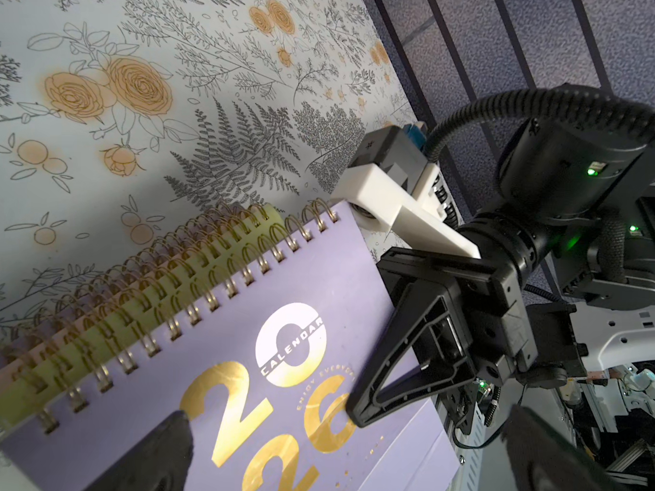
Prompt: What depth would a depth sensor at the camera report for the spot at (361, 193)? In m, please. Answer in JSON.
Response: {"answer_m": 0.161}

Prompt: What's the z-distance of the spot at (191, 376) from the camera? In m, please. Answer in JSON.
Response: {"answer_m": 0.125}

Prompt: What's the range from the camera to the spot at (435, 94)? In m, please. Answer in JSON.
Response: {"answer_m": 0.629}

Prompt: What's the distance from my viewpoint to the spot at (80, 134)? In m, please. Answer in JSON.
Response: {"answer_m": 0.194}

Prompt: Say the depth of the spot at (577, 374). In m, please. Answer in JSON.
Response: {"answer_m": 0.365}

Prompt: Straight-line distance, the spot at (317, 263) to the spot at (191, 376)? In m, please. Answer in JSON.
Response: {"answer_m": 0.067}

